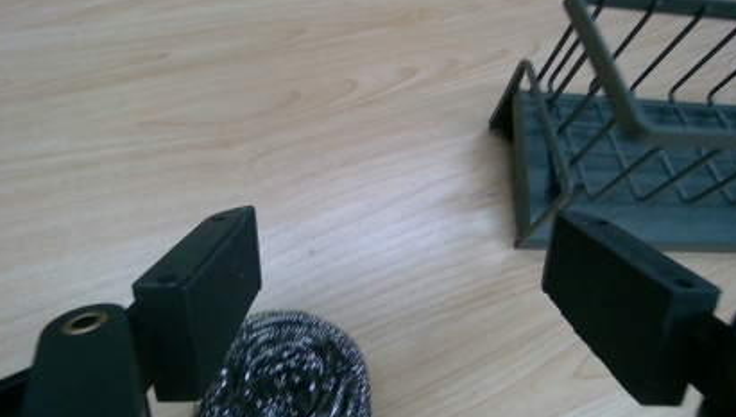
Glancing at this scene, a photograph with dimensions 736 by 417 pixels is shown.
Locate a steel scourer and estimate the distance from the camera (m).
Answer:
(285,369), 0.148 m

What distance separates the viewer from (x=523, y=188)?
0.223 m

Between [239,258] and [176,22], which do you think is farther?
[176,22]

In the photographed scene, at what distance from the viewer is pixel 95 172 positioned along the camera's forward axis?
0.708 ft

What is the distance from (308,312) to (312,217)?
0.176ft

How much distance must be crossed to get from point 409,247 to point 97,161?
184 mm

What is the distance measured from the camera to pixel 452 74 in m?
0.295

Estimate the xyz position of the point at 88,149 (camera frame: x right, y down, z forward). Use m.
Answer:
(-0.162, -0.034, 0.222)

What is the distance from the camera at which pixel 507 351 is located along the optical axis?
0.649 feet

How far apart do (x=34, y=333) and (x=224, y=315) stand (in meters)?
0.157

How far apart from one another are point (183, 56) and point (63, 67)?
0.241 feet

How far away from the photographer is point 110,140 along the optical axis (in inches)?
8.95

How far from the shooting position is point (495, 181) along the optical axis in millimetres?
249

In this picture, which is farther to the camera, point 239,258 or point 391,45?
point 391,45

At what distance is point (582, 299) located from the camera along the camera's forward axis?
0.278 feet

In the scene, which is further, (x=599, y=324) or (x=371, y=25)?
(x=371, y=25)

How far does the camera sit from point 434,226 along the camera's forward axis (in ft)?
0.746

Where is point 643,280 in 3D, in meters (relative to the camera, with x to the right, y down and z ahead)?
(0.049, 0.013, 0.069)
